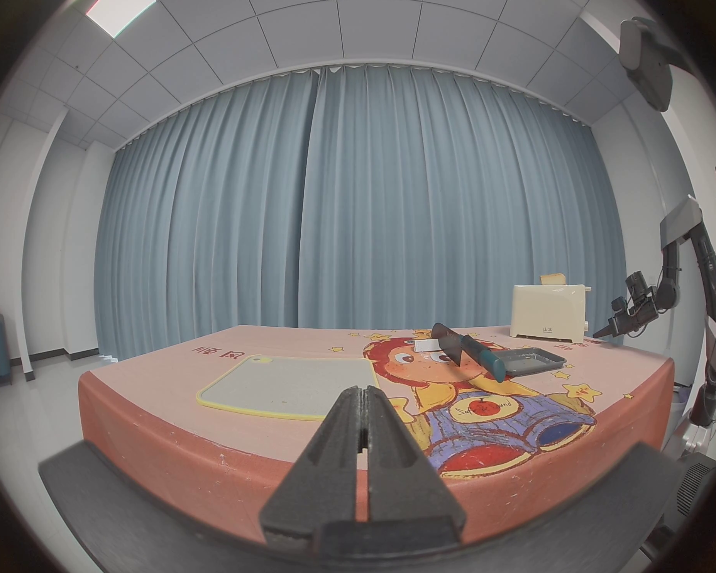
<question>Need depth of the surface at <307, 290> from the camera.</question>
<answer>Looks like 1.162 meters.</answer>
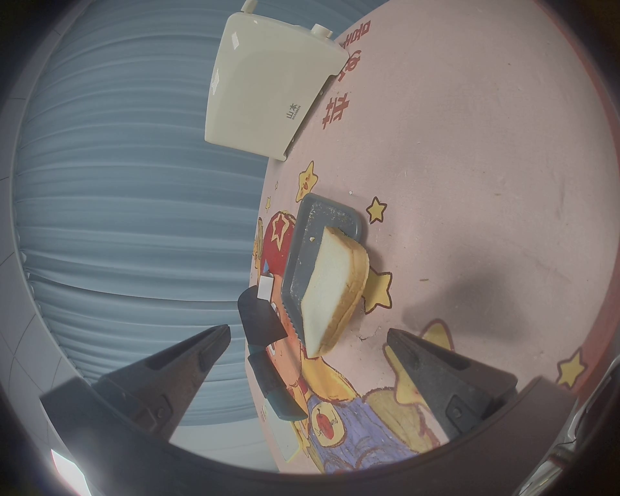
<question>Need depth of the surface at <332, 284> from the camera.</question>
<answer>Looks like 0.106 meters.</answer>
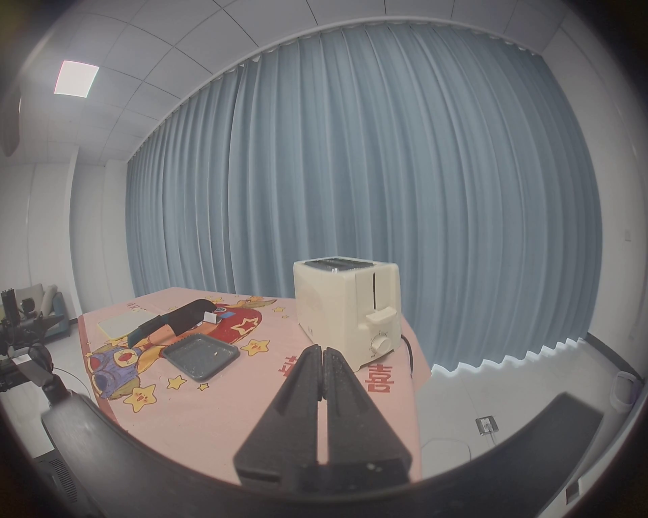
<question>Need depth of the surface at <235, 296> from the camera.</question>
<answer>Looks like 0.661 meters.</answer>
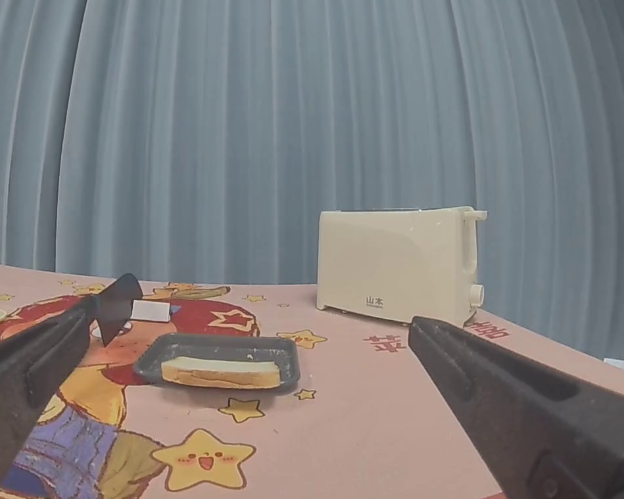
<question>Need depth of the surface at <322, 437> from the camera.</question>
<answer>Looks like 0.254 meters.</answer>
